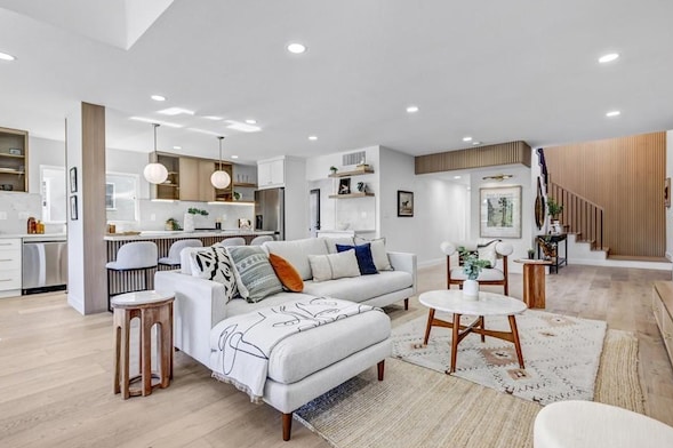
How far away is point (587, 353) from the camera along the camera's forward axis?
2.74m

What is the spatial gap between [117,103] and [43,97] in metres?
0.77

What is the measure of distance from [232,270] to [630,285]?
21.3 ft

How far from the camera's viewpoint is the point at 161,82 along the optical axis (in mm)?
3503

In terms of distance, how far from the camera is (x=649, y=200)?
830cm

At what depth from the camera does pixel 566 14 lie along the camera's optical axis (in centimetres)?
231

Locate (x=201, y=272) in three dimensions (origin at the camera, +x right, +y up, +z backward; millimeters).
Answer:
(-1021, -368, -2555)

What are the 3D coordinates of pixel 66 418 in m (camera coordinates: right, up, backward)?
(-1.52, -1.10, -1.90)

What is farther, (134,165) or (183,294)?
(134,165)

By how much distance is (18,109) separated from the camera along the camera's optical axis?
173 inches

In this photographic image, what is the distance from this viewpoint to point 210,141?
6224mm

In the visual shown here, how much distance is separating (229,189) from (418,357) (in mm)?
6684

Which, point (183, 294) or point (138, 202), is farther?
point (138, 202)

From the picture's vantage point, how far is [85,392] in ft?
7.20

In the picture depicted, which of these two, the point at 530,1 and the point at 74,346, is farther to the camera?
the point at 74,346

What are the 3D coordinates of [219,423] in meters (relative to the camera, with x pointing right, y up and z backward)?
(-0.64, -1.10, -1.85)

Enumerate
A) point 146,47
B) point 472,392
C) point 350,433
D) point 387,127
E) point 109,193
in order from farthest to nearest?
point 109,193 > point 387,127 > point 146,47 > point 472,392 > point 350,433

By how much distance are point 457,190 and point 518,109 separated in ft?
18.2

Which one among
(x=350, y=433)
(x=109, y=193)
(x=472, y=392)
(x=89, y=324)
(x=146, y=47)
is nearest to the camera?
(x=350, y=433)

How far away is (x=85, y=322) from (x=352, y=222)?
15.9 ft

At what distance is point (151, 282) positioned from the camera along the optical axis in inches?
195

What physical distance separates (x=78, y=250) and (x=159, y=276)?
228cm

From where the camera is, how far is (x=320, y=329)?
6.43ft
